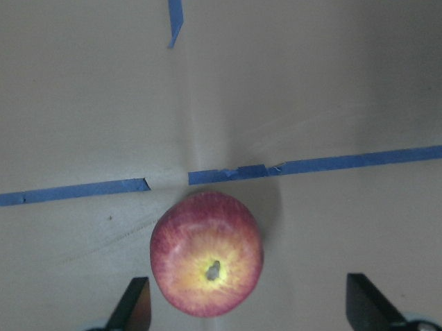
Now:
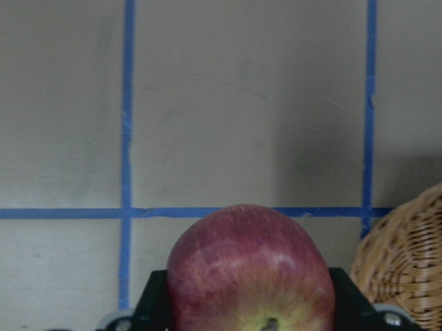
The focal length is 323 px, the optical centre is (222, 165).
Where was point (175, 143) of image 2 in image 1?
out of view
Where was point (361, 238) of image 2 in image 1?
out of view
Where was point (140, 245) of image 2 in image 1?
out of view
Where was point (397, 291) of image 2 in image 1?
out of view
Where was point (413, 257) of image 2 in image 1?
out of view
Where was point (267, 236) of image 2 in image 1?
moved
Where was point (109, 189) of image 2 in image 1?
out of view
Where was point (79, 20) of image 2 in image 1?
out of view
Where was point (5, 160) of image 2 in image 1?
[365, 92]
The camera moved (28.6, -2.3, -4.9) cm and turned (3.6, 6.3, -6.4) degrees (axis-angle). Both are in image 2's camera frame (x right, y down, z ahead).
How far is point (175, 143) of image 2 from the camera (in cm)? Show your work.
In image 1: out of view, so can't triangulate
Depth by eye ≈ 31.1 cm
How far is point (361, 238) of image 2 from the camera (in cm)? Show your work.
In image 1: out of view, so can't triangulate
Depth by eye ≈ 32.6 cm
